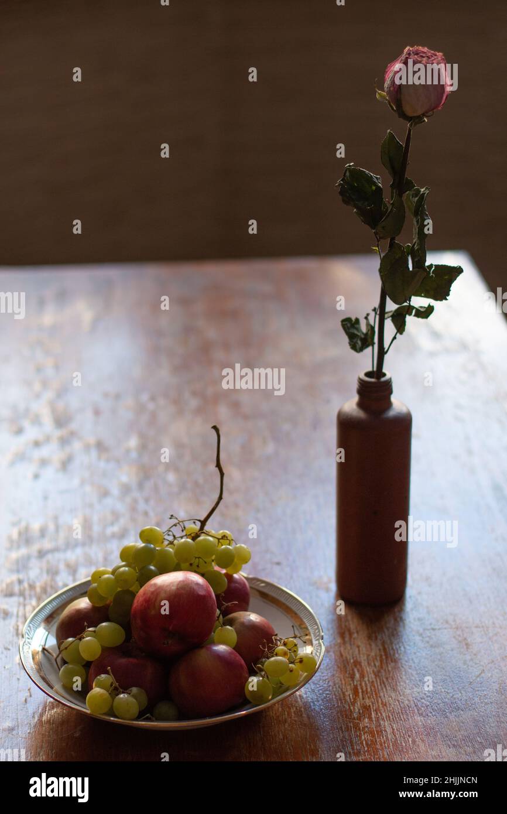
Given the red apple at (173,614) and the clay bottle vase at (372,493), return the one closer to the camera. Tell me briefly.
Going with the red apple.
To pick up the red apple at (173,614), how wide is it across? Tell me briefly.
Just about 7 centimetres.
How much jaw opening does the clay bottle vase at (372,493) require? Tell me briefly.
Just about 6 centimetres.
